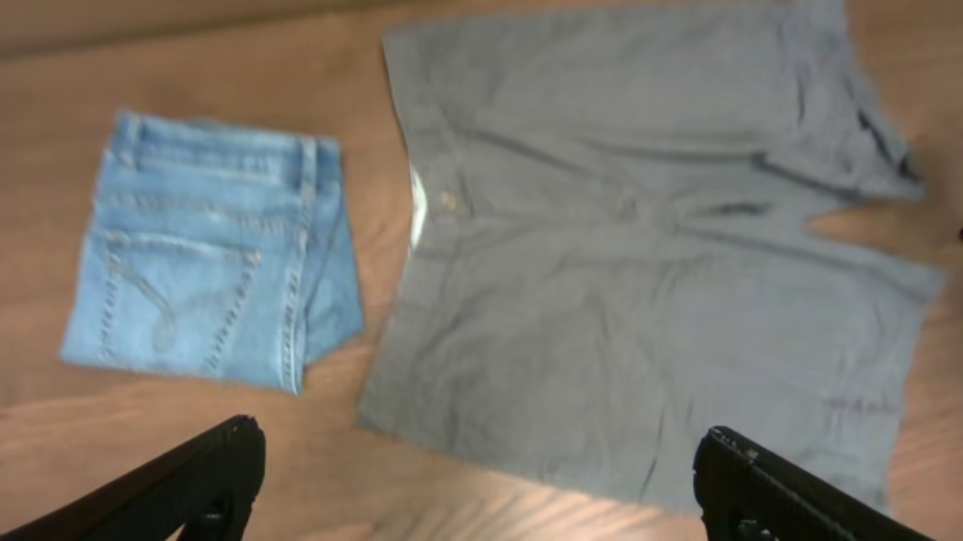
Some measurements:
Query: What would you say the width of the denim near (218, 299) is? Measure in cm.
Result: 24.4 cm
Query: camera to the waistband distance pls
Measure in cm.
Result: 44.6 cm
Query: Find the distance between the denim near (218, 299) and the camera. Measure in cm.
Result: 45.0 cm
